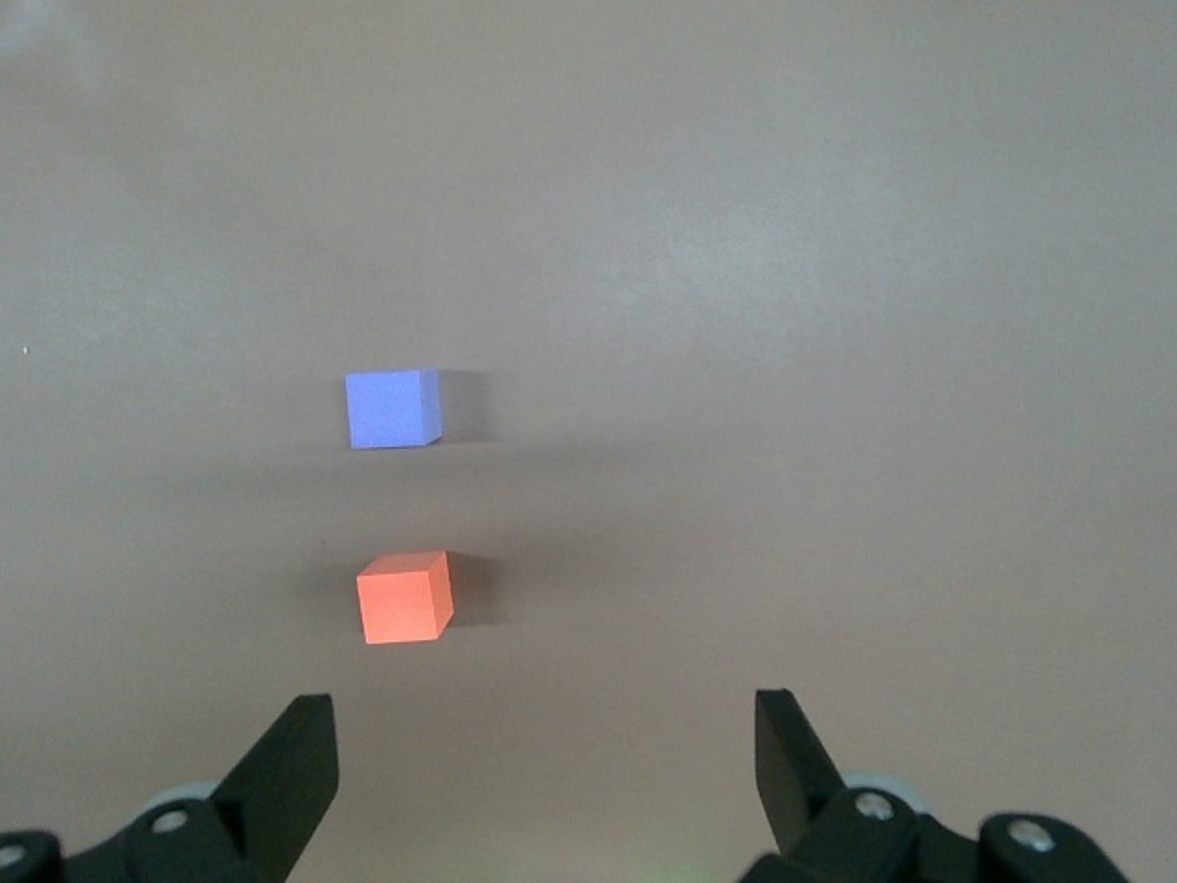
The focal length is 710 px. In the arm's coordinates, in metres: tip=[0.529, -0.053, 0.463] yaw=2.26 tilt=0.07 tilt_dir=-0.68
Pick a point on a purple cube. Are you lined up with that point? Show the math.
Purple cube: pixel (390, 407)
Where the gripper would land: (610, 443)
Offset right in the picture ≈ -0.171 m
Offset up in the picture ≈ 0.039 m
Picture right, in the arm's axes = (cos(yaw), sin(yaw)) = (cos(2.26), sin(2.26)) = (-0.636, 0.772)
Picture up, in the arm's axes = (-sin(yaw), cos(yaw)) = (-0.772, -0.636)
Move = offset right × picture right + offset up × picture up = -0.171 × (-0.636, 0.772) + 0.039 × (-0.772, -0.636) = (0.079, -0.157) m
New position = tip + move = (0.529, -0.053) + (0.079, -0.157) = (0.608, -0.210) m
Length of the move = √(0.079² + (-0.157)²) = 0.176 m
Lined up (within 0.02 m)? 0.176 ≥ 0.02, so no
